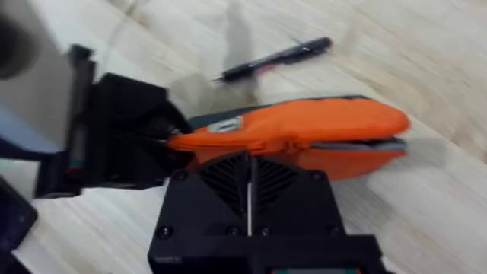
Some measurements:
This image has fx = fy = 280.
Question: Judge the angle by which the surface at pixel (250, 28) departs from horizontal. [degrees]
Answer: 0 deg

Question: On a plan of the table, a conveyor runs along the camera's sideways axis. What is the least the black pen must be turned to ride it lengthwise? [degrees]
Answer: 15 deg

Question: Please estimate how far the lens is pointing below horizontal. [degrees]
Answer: 79 deg

